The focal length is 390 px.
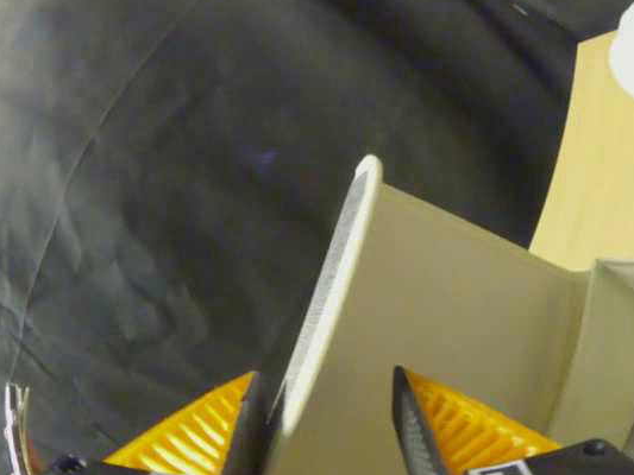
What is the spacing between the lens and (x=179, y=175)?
54.4cm

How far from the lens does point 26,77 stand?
0.486 m

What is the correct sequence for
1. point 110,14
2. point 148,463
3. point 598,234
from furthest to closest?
point 110,14, point 598,234, point 148,463

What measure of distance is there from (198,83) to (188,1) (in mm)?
190

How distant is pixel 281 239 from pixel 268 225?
0.101 ft

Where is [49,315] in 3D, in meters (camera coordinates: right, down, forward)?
(-0.436, 0.148, 0.517)

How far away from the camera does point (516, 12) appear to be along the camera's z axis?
2.002ft

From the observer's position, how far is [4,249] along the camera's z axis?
1.629 feet

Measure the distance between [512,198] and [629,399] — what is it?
48.9cm

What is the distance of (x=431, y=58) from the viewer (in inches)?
23.14

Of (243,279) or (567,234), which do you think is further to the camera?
(243,279)

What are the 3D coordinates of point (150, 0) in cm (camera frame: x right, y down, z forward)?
(-29.4, -46.7, 51.1)

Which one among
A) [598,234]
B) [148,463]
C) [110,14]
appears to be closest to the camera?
[148,463]

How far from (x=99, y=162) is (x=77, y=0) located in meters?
0.388

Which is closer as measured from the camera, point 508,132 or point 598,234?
point 598,234

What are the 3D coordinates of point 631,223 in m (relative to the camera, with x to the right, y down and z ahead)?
(0.357, -0.015, 0.340)

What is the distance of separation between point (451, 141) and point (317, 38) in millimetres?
295

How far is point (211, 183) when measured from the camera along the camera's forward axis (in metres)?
0.553

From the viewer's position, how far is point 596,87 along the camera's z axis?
0.490 meters

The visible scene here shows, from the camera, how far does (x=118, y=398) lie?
0.538 metres

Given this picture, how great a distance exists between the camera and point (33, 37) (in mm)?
480

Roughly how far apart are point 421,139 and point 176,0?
0.504m

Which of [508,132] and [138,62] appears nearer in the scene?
[138,62]
